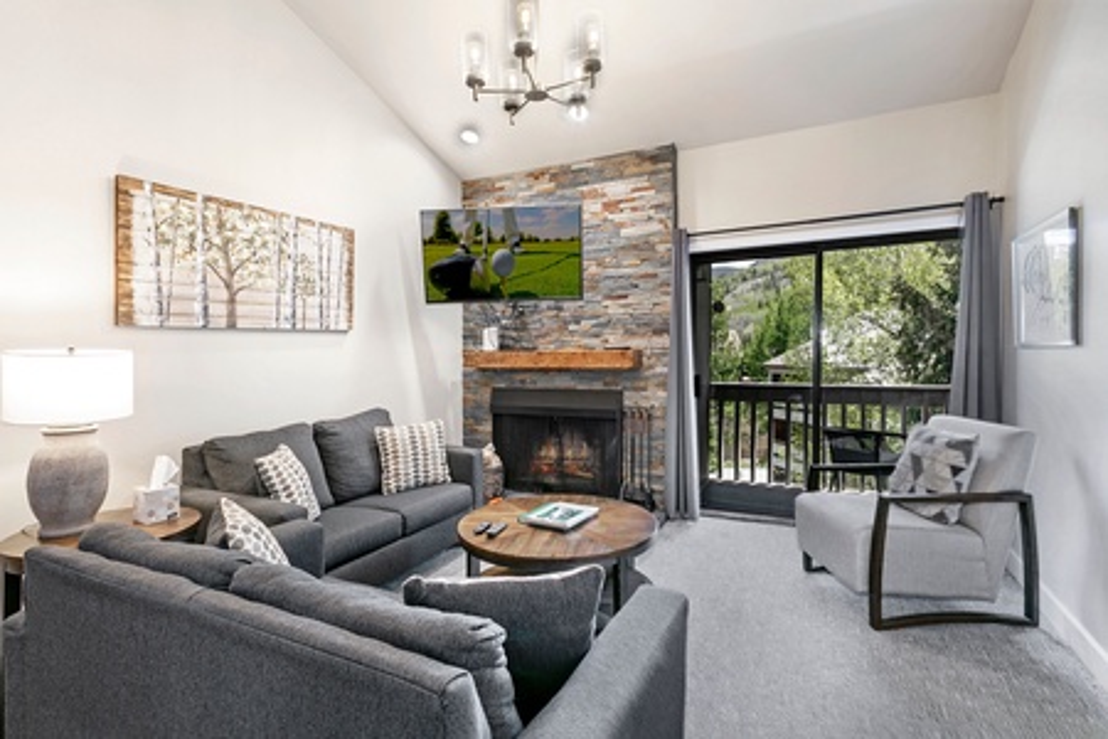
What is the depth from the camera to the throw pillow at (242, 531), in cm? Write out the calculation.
Opposite edges: (205, 538), (290, 563)
Real span parallel to the image plane ≈ 27.0 cm
Apparent span = √((290 − 205)² + (563 − 538)²) = 89 px
Focal length ≈ 560 px
Depth = focal length × real span / apparent span = 560 × 27.0 / 89 = 169.9 cm
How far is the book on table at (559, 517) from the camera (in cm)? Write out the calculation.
Opposite edges: (519, 520), (599, 508)
Real span parallel to the image plane ≈ 38.1 cm
Apparent span = √((599 − 519)² + (520 − 508)²) = 81 px
Depth = focal length × real span / apparent span = 560 × 38.1 / 81 = 263.4 cm
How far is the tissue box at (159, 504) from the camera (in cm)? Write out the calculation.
Opposite edges: (133, 504), (179, 504)
Real span parallel to the image plane ≈ 19.0 cm
Apparent span = 179 − 133 = 46 px
Depth = focal length × real span / apparent span = 560 × 19.0 / 46 = 231.3 cm
